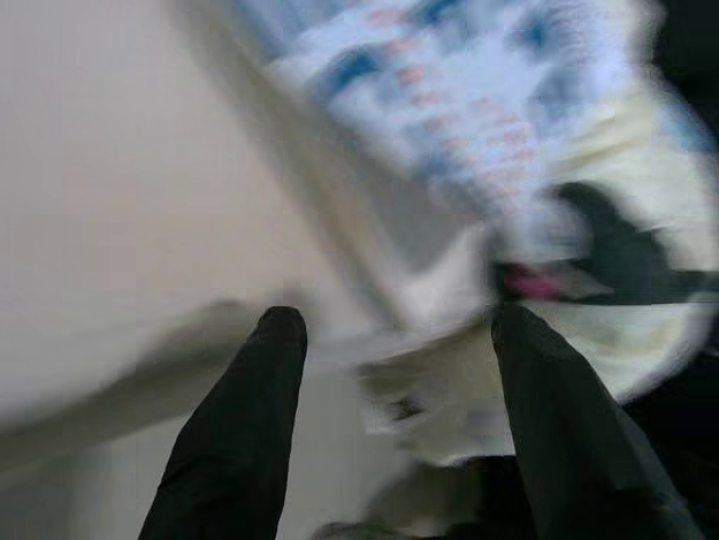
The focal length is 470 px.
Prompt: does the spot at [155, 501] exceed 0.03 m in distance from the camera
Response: Yes.

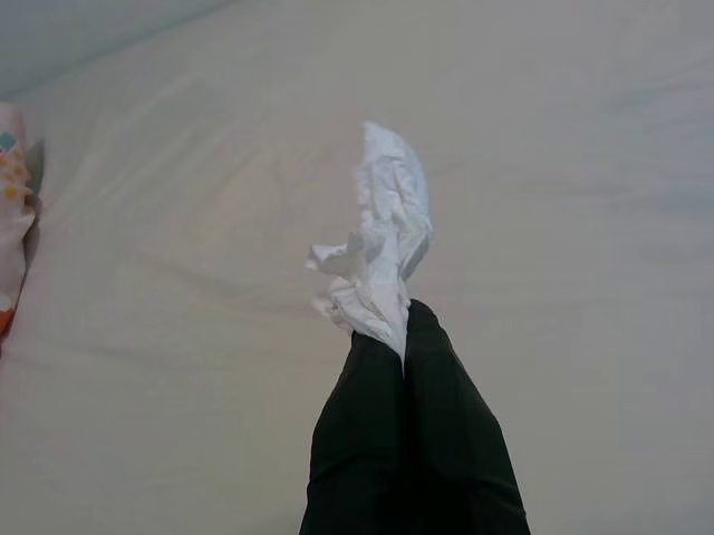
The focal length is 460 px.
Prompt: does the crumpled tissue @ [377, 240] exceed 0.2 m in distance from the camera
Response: No.

